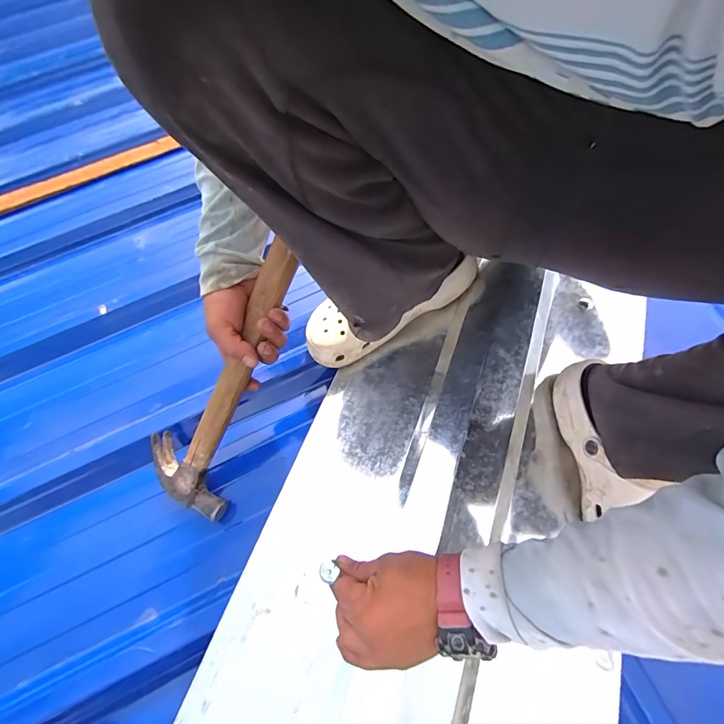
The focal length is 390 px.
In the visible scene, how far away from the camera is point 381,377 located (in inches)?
21.00

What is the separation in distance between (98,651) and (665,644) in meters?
0.510

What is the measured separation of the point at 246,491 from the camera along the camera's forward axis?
0.504 meters

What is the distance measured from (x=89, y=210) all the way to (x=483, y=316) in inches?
31.92

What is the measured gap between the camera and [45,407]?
1.881ft

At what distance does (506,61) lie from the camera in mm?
209

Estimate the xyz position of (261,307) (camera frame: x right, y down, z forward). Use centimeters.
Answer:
(-11.4, -6.2, 44.3)

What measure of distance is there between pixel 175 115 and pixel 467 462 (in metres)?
0.397

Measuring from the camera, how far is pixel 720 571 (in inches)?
7.63

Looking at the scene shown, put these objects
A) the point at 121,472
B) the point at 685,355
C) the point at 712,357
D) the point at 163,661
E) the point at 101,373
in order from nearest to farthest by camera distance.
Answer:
the point at 712,357, the point at 685,355, the point at 163,661, the point at 121,472, the point at 101,373

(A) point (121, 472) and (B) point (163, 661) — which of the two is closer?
(B) point (163, 661)

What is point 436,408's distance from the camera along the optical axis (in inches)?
18.80

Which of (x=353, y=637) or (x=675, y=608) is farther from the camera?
(x=353, y=637)

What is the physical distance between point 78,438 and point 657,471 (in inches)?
27.19

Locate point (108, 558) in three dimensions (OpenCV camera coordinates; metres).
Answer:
(-0.307, 0.237, 0.471)

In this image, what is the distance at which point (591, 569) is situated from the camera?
0.803ft

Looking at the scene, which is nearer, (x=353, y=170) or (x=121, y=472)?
(x=353, y=170)

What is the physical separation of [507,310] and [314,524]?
0.367 metres

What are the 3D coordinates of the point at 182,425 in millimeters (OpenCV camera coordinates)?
(-248, 88, 537)

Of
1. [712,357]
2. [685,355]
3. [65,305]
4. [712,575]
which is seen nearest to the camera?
[712,575]

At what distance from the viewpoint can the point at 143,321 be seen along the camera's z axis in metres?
0.644

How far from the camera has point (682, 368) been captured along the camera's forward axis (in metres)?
0.339

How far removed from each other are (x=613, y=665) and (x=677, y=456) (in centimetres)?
22.0
